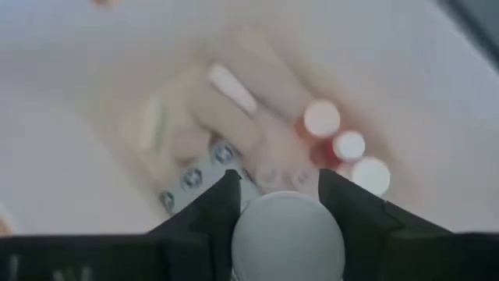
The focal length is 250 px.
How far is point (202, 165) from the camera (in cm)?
32.7
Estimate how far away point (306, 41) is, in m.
0.36
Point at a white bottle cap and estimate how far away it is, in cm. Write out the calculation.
Pixel: (369, 172)
Opposite edges: (354, 164), (389, 184)
Span in the image = sqrt((389 - 354)^2 + (184 - 164)^2) = 40 px
Real span: about 4.4 cm
Depth = focal length * real span / span in the image = 250 * 4.4 / 40 = 27.5 cm
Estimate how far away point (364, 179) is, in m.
0.28
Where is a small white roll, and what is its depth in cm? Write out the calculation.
Pixel: (229, 86)
Opposite edges: (210, 66), (255, 111)
Span in the image = sqrt((255 - 210)^2 + (111 - 66)^2) = 64 px
Real span: about 8.9 cm
Depth = focal length * real span / span in the image = 250 * 8.9 / 64 = 34.8 cm
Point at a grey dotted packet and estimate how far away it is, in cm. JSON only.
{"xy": [203, 174], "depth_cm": 32.4}
